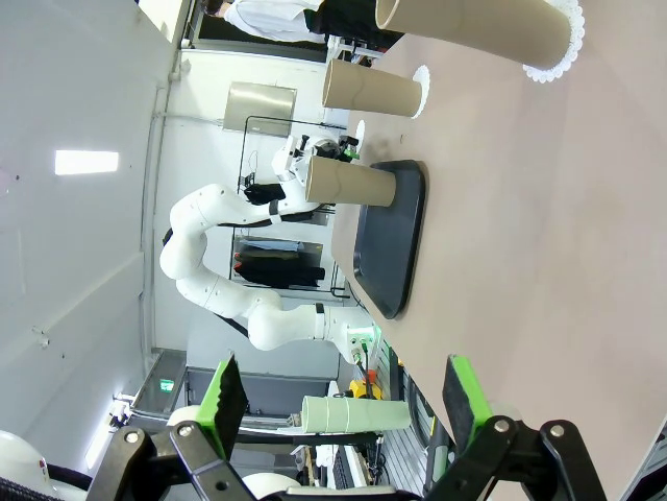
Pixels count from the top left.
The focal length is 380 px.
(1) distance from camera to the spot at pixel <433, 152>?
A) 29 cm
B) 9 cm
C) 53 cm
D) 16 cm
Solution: C)
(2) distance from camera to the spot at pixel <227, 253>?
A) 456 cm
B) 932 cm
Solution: A)
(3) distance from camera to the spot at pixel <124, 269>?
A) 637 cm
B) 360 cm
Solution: B)
